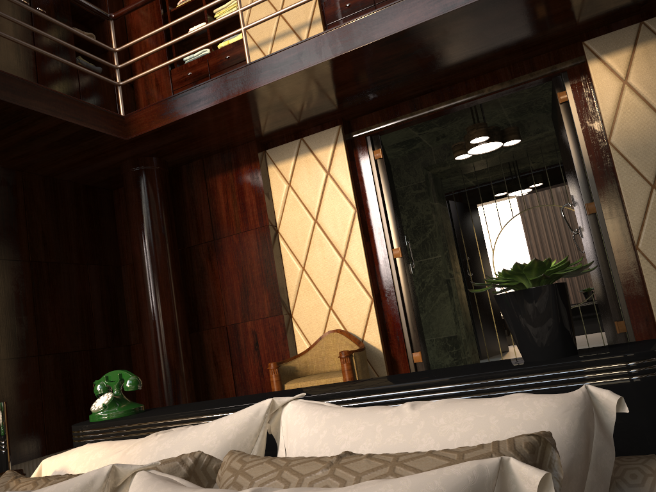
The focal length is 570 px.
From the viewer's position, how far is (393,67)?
10.5 ft

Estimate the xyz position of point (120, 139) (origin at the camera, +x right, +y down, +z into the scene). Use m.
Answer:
(-1.29, -0.66, 3.53)

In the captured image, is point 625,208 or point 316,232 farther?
point 316,232

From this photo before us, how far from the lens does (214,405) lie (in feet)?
4.67

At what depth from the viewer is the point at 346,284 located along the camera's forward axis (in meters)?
3.66

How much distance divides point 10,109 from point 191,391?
199 cm

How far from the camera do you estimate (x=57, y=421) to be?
3587mm

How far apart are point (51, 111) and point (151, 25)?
6.13 ft

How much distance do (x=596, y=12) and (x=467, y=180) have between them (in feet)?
7.87

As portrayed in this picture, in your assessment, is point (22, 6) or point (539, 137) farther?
point (539, 137)

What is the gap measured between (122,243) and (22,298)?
0.96m

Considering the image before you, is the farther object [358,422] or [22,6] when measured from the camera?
[22,6]

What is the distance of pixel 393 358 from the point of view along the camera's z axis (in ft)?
11.9

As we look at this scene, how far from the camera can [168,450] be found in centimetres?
109

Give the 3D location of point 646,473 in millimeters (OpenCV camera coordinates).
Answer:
(463, 331, 826)

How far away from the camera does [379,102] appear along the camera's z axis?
12.0 feet

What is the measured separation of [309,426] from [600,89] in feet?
9.34

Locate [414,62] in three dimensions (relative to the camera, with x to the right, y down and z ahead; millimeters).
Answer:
(483, -1029, 3186)

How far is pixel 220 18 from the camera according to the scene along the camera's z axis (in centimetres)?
337

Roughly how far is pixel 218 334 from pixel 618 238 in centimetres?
258

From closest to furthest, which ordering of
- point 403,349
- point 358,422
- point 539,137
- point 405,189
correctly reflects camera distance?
point 358,422, point 403,349, point 539,137, point 405,189

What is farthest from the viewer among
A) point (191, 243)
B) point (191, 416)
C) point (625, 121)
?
point (191, 243)

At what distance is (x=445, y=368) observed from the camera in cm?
134
